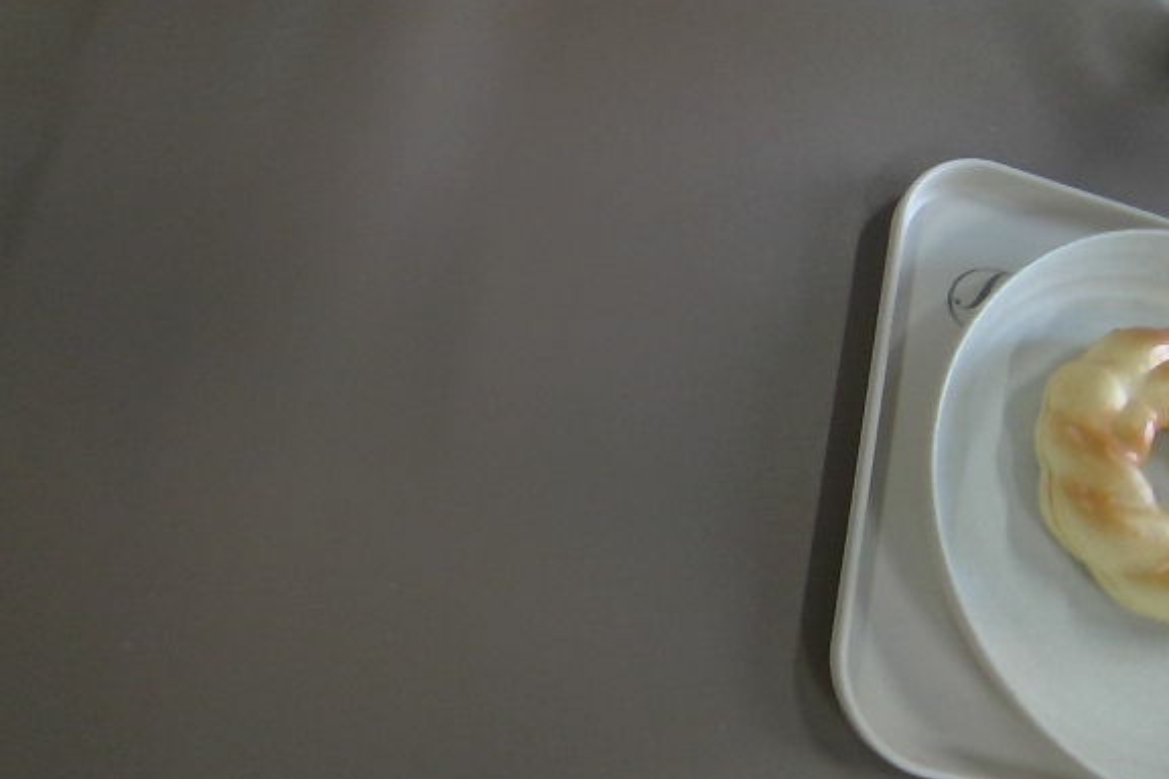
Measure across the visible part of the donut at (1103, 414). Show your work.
Physical size ≈ 9.4 cm
Edges: (1102, 339), (1102, 585)
Size in the image = 585 - 339 = 246 px
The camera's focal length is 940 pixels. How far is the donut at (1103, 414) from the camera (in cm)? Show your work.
Depth = focal length × physical size / size in the image = 940 × 9.4 / 246 = 35.9 cm
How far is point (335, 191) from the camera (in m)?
0.331
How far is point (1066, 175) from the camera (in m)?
0.395
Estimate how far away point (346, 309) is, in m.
0.321
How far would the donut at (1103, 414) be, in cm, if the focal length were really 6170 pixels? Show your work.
Depth = focal length × physical size / size in the image = 6170 × 9.4 / 246 = 235.8 cm
